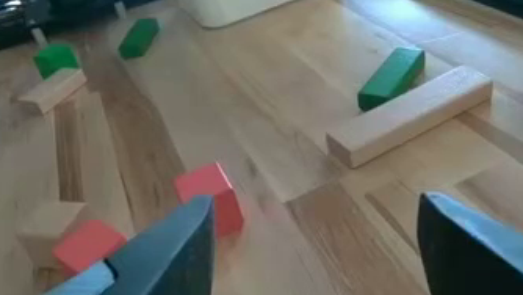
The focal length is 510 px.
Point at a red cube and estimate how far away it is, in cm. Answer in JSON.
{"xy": [204, 181], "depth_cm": 29.5}
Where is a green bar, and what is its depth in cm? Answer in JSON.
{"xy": [133, 46], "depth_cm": 54.1}
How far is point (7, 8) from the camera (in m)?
0.71
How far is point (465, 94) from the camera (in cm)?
34.6
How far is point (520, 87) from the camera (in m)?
0.36
